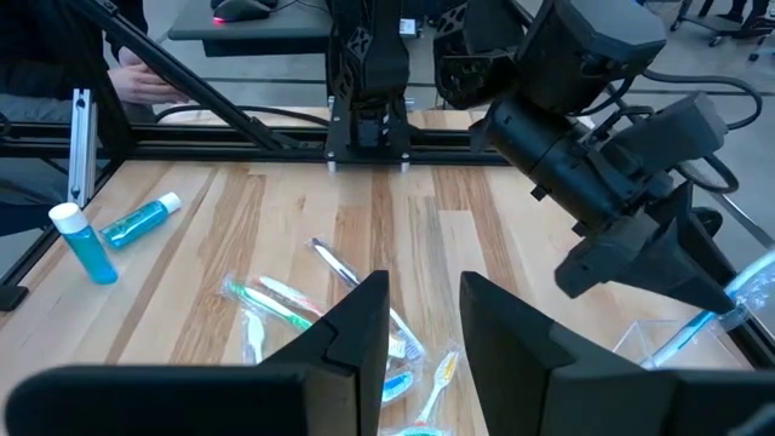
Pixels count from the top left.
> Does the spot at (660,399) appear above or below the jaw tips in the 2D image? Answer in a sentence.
The spot at (660,399) appears below the jaw tips in the 2D image.
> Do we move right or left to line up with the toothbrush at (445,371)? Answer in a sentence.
That's right.
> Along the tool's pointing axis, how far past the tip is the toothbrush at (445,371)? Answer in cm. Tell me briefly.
18.4 centimetres more.
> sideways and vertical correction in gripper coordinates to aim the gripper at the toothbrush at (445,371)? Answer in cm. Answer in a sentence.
Move the gripper 4.0 centimetres right and 19.5 centimetres down.
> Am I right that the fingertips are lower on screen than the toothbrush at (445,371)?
No.
